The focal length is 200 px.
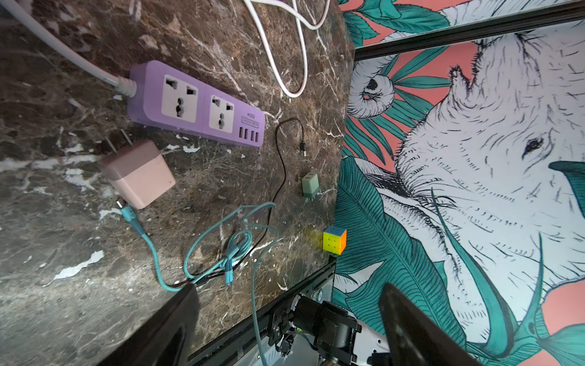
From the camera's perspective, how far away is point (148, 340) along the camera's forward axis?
0.064m

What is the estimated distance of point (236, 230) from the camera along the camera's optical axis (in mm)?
317

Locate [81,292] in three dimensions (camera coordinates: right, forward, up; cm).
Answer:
(-17.2, 17.1, -9.0)

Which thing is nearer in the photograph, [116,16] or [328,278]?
[116,16]

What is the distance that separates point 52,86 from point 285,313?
48.6cm

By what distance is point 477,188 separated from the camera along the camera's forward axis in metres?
0.577

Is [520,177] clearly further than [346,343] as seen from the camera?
Yes

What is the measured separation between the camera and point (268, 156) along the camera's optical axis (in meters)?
0.367

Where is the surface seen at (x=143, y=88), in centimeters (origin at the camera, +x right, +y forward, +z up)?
(-11.9, 17.0, 6.9)

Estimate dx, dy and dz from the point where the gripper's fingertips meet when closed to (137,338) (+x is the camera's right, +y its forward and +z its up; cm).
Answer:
(-4.7, -3.1, 0.3)

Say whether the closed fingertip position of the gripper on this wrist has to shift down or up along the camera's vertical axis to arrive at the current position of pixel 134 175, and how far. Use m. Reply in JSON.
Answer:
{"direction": "up", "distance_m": 0.052}

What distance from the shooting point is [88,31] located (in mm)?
160

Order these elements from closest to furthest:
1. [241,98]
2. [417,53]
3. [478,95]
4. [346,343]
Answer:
[241,98] → [346,343] → [478,95] → [417,53]

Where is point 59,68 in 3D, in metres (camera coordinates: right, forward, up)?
(-0.166, 0.149, 0.074)

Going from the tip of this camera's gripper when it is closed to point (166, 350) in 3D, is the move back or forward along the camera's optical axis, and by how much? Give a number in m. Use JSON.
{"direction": "back", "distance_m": 0.019}

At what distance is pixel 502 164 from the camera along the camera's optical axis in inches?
21.87

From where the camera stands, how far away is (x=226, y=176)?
0.952 feet

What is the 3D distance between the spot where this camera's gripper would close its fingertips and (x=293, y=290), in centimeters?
44.9

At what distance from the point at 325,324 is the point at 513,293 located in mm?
504

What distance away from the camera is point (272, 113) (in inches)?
14.32

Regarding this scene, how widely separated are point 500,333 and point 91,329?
0.829 meters

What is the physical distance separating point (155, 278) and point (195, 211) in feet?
0.249

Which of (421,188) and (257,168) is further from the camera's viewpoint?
(421,188)

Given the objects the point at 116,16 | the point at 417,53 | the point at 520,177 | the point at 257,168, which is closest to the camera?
the point at 116,16

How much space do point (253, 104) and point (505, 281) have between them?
0.740 meters

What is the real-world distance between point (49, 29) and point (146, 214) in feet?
0.490

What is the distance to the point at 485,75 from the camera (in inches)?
23.59
